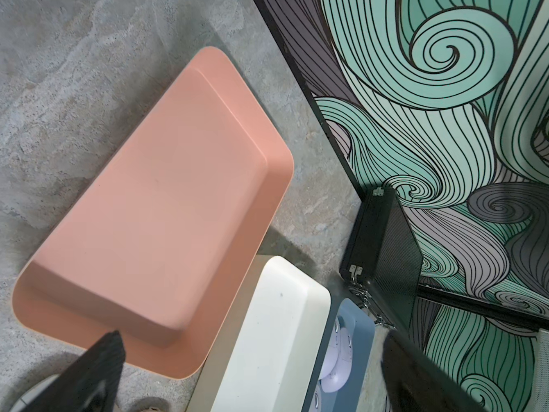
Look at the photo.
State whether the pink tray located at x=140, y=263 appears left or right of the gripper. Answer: left
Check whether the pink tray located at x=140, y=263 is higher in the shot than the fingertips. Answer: yes
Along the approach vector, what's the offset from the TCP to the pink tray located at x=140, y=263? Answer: 0.148 m
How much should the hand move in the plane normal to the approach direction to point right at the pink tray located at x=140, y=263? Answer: left: 0.110 m, down: 0.101 m
